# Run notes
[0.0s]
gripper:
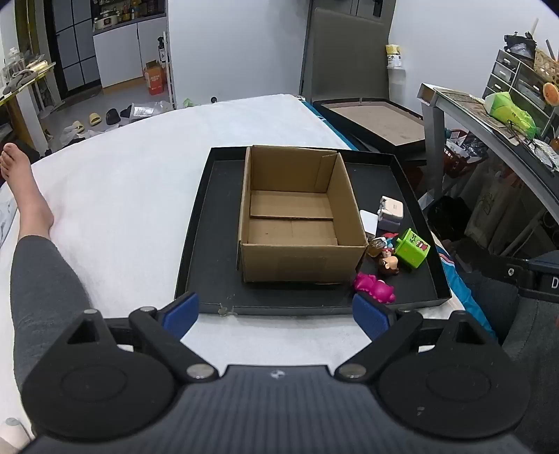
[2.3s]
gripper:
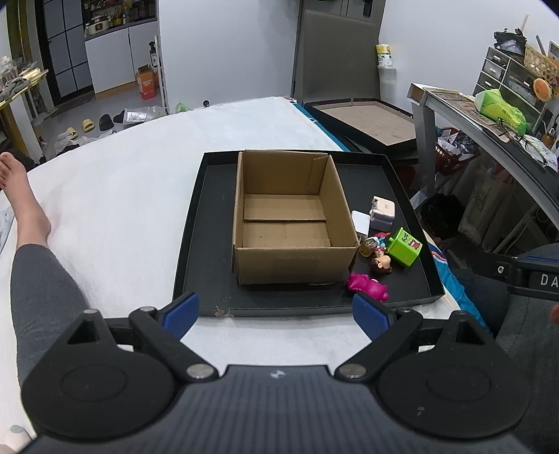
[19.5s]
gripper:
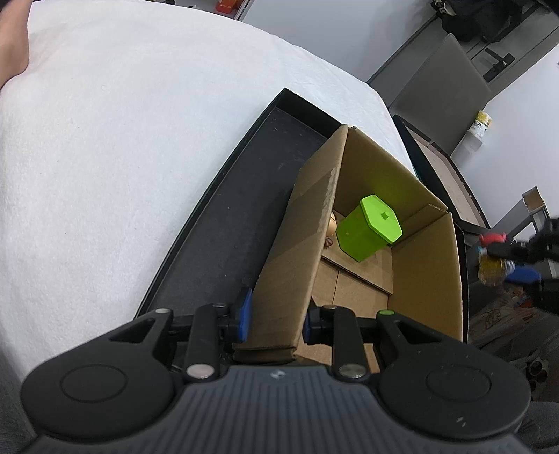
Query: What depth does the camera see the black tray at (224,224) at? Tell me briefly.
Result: It's about 21.8 cm away.
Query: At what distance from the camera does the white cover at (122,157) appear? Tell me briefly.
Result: The white cover at (122,157) sits about 19.7 cm away.
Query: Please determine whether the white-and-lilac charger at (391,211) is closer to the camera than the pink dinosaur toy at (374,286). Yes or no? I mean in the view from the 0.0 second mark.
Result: No
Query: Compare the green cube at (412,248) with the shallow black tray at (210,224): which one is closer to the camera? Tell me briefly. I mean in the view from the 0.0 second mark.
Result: The green cube is nearer.
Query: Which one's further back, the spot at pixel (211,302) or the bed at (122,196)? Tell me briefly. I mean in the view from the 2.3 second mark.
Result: It would be the bed at (122,196).
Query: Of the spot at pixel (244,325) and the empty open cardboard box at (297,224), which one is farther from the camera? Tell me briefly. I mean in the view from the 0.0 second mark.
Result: The empty open cardboard box at (297,224) is further.
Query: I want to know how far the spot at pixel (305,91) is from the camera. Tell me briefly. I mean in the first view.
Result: Depth: 166.3 cm.
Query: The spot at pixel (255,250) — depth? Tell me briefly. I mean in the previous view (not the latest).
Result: Around 29.0 cm.
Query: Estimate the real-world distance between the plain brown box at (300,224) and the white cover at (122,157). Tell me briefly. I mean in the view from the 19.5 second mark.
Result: approx 16.9 cm
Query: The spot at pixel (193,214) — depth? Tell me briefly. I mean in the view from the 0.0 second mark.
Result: I'd say 39.9 cm.
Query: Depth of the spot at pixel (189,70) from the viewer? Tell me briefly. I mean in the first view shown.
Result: Roughly 134.0 cm from the viewpoint.
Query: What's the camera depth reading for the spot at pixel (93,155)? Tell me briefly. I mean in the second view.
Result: The spot at pixel (93,155) sits about 57.7 cm away.
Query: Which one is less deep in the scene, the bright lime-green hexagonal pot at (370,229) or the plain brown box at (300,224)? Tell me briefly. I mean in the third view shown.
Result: The plain brown box, by the look of it.
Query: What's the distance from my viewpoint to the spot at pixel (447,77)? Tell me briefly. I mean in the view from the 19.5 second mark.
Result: Somewhere near 60.8 cm.
